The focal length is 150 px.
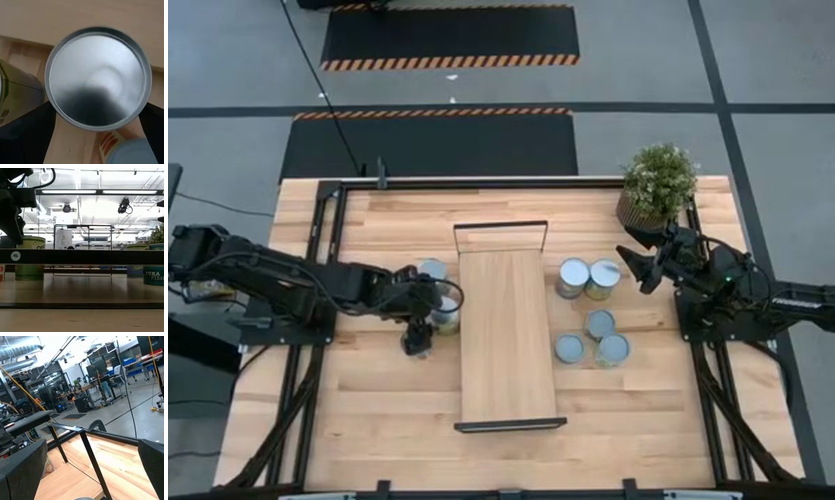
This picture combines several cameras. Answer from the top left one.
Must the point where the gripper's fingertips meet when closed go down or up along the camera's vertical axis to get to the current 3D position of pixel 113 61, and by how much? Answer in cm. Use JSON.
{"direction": "up", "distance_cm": 3.3}

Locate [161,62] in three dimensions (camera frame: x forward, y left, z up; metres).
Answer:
(0.153, -0.084, 0.021)

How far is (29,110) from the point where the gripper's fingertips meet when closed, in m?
0.07

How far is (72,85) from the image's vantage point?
0.290 ft

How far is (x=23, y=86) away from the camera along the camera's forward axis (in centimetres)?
12.8

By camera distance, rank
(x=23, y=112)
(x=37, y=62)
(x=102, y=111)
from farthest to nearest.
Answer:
(x=37, y=62) → (x=23, y=112) → (x=102, y=111)

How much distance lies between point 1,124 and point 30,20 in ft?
0.37

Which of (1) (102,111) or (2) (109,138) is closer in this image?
(1) (102,111)

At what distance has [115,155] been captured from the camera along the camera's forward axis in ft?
0.40

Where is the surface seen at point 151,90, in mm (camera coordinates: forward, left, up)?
(187, -90, -11)

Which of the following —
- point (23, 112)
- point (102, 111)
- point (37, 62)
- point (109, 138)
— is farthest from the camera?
point (37, 62)

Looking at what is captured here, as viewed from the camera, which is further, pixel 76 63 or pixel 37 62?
pixel 37 62

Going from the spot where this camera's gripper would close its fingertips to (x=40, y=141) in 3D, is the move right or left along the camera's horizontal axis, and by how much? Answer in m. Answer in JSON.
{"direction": "left", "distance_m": 0.036}

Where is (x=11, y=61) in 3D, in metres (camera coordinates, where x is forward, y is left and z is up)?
(0.196, 0.092, 0.026)

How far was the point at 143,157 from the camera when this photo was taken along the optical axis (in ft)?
0.40

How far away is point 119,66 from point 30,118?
58 mm

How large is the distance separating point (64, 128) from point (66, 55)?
0.370 ft

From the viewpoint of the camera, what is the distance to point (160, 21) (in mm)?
160

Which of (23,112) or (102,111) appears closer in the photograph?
(102,111)

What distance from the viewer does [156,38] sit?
0.16 metres

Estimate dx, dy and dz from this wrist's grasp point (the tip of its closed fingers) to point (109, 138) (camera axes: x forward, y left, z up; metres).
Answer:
(0.047, -0.015, -0.041)

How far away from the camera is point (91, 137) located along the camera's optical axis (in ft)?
0.58

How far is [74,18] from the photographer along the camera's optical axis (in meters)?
0.16

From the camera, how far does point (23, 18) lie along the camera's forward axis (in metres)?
0.16

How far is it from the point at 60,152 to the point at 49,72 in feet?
0.40

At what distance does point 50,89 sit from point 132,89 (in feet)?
0.16
